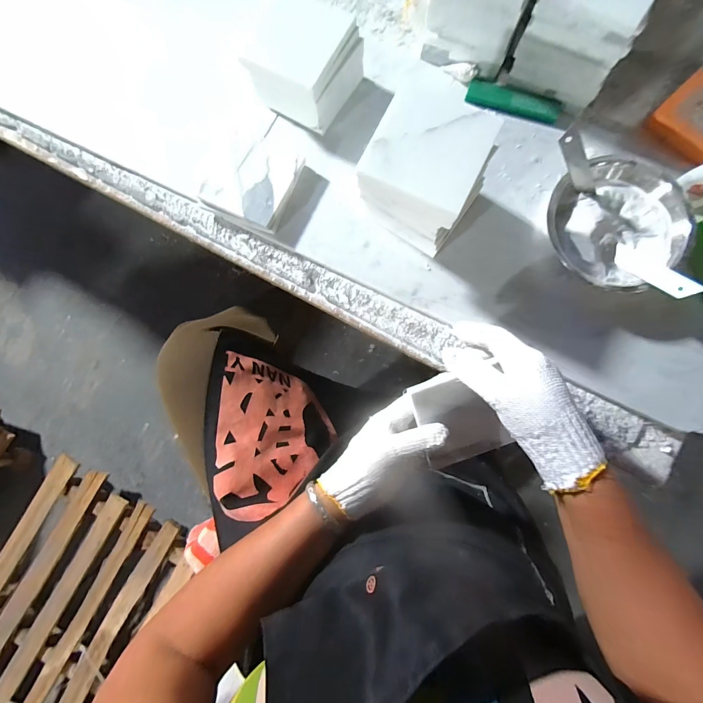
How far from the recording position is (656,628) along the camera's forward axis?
241 mm

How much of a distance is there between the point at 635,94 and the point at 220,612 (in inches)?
28.79

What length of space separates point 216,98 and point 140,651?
0.763 m

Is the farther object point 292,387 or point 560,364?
point 292,387

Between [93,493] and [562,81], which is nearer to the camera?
[562,81]

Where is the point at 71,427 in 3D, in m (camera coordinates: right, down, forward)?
(-1.008, 0.272, 1.197)

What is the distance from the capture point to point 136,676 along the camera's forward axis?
0.259 metres

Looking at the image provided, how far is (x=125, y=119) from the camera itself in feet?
1.856

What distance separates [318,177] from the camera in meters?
0.416

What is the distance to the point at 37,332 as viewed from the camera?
1234mm

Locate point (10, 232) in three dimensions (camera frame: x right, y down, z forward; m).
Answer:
(-1.234, -0.431, 1.202)

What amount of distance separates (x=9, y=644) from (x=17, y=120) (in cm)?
145.2

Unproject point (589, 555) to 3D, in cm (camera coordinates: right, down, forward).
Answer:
(18.9, 16.3, 26.5)

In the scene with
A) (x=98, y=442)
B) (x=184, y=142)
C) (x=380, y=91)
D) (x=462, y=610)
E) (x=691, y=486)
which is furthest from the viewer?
(x=98, y=442)

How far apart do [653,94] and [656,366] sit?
345 mm

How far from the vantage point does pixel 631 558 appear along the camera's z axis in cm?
24.8

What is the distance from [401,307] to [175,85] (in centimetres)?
57.6

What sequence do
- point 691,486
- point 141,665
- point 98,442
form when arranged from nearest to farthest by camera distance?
point 141,665 < point 691,486 < point 98,442

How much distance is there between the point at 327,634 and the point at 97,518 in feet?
3.962

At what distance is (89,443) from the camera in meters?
1.180

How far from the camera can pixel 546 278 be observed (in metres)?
0.394

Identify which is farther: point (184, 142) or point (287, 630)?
point (184, 142)

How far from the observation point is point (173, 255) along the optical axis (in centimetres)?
123.7
